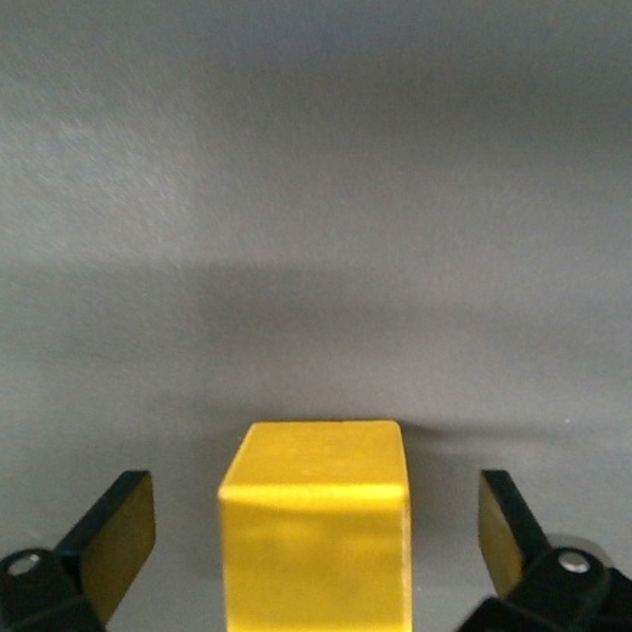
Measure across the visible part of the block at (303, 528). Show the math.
True span ≈ 4.7 cm
Edge pixels: (220, 530), (411, 527)
Apparent span = √((411 − 220)² + (530 − 527)²) = 191 px
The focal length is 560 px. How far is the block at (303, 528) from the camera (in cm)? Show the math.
Depth = focal length × true span / apparent span = 560 × 4.7 / 191 = 13.8 cm
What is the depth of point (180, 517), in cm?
19.1
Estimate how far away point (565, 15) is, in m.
0.169
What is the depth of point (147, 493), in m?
0.149
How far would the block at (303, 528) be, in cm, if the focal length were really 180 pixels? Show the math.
Depth = focal length × true span / apparent span = 180 × 4.7 / 191 = 4.4 cm
